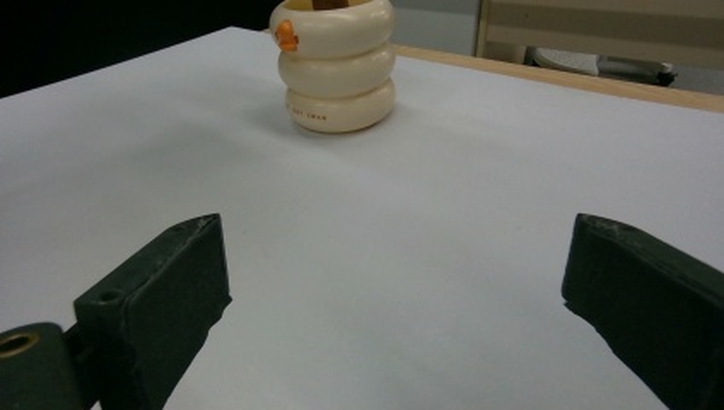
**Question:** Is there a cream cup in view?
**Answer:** yes

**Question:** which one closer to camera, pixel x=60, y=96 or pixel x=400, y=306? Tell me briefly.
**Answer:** Between pixel x=60, y=96 and pixel x=400, y=306, the one closer to the camera is pixel x=400, y=306.

